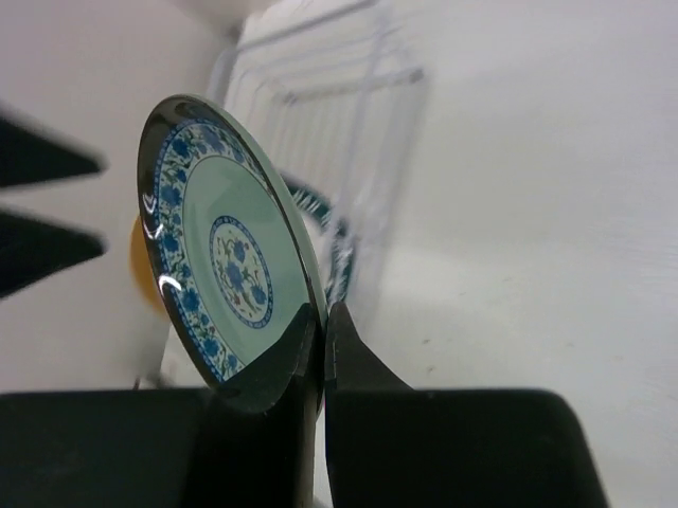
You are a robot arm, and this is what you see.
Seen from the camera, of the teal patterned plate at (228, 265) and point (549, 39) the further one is point (549, 39).
